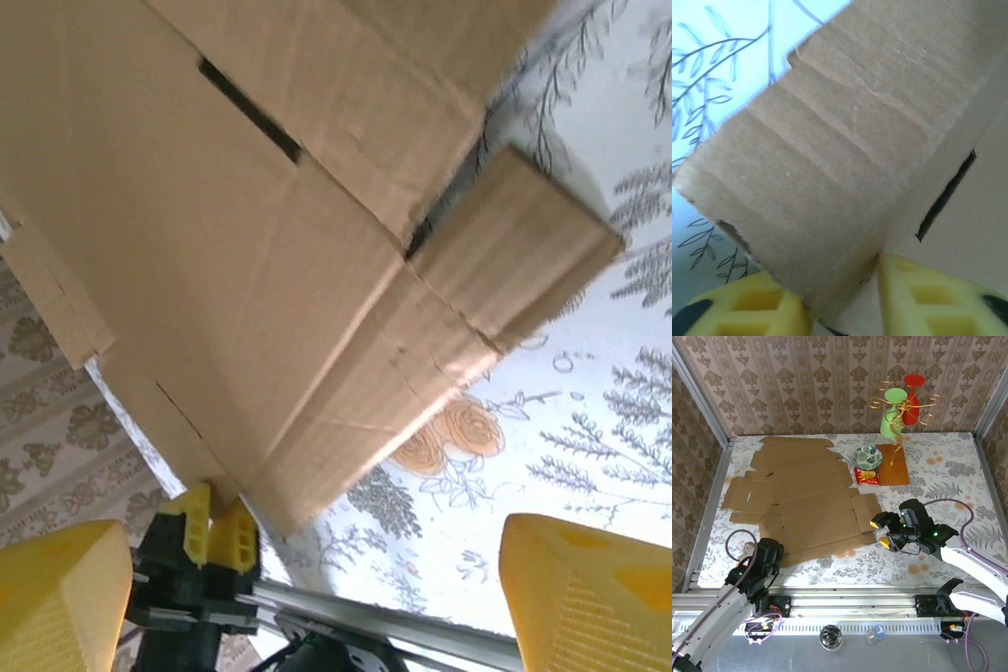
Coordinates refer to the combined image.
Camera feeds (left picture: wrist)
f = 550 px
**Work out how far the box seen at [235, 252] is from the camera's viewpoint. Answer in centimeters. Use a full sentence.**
The distance between the lens and the box seen at [235, 252] is 24.7 cm.

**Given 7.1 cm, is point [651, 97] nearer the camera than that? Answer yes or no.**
No

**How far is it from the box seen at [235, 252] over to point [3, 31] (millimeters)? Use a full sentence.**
The Euclidean distance from the box seen at [235, 252] to point [3, 31] measures 223 mm.

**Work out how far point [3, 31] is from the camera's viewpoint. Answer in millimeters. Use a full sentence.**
Looking through the camera, point [3, 31] is about 316 mm away.

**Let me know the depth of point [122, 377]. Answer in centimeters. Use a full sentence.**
Point [122, 377] sits 47.6 cm from the camera.

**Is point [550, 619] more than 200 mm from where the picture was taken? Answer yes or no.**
No

